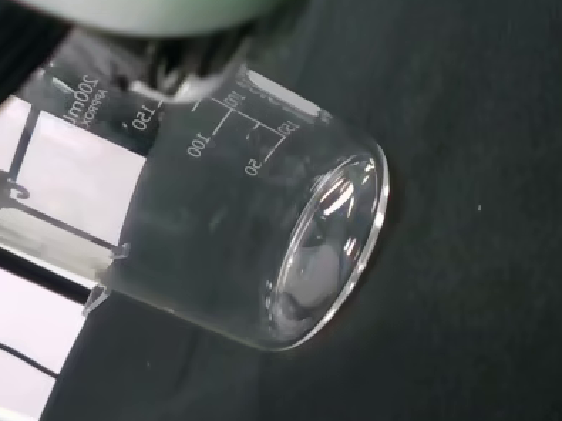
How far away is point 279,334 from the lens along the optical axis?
0.223 metres

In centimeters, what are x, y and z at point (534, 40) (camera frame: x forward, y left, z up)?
(17.8, -5.2, 3.5)

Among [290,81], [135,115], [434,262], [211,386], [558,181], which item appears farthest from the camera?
[290,81]

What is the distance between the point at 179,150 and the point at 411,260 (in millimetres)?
61

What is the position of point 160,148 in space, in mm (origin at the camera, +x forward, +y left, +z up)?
(202, 28, 14)

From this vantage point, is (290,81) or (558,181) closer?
(558,181)

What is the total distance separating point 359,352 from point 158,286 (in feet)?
0.178

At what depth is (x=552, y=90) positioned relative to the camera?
0.535 feet

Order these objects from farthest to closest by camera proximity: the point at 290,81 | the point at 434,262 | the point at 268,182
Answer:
the point at 290,81 → the point at 268,182 → the point at 434,262

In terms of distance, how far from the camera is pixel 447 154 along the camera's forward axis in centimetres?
19.1

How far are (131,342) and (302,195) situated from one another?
184 mm

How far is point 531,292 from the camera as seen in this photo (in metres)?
0.141

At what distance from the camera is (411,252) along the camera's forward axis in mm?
186

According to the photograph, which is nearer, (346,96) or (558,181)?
(558,181)

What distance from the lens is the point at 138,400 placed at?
1.086 feet

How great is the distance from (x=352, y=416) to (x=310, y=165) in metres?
0.071

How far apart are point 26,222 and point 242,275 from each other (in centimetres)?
5.6

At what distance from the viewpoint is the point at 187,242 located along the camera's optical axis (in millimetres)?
211

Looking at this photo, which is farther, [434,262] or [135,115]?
[135,115]

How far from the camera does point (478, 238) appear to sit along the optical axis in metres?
0.164

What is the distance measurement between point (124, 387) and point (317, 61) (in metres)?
0.155

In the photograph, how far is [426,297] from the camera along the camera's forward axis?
0.171 metres

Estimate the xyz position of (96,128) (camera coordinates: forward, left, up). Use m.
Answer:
(0.194, 0.041, 0.018)
